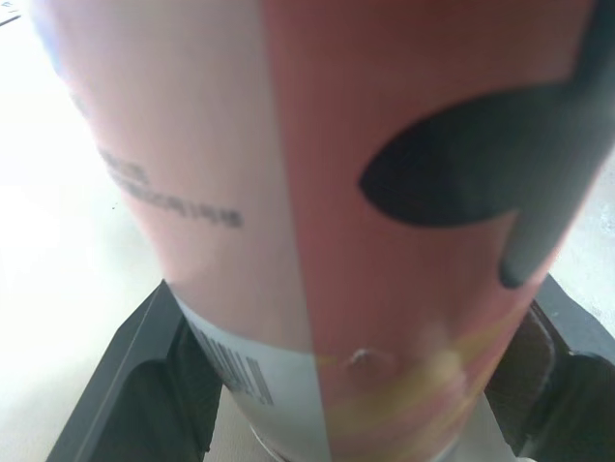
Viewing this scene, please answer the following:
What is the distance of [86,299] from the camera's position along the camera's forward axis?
0.389 feet

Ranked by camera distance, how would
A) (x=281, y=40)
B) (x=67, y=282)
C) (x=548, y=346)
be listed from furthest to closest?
(x=67, y=282)
(x=548, y=346)
(x=281, y=40)

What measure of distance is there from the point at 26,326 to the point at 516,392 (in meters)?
0.13

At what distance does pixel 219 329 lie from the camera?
0.05m

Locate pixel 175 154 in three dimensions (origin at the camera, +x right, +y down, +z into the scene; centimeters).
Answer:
(-1.5, -0.8, 4.2)

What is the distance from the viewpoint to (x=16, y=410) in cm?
9.4

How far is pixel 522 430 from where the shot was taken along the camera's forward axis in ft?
0.21

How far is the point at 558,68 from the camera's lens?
3.8 cm

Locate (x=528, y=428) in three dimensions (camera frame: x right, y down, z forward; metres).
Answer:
(0.037, 0.033, 0.063)

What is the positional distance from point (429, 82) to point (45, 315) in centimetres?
12.8

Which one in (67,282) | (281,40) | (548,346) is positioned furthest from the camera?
(67,282)

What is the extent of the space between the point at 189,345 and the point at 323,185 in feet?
0.12

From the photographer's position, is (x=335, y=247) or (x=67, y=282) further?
(x=67, y=282)

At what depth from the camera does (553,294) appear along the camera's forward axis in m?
0.06

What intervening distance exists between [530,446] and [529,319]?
22 millimetres

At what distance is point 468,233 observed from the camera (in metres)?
0.05

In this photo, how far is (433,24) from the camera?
0.03m

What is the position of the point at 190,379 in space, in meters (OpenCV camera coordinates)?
(-0.019, 0.024, 0.062)

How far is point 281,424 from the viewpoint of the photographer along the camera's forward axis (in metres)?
0.06

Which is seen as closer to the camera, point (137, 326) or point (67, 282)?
point (137, 326)

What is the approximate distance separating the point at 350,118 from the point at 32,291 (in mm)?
133

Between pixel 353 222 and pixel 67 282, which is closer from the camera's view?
pixel 353 222
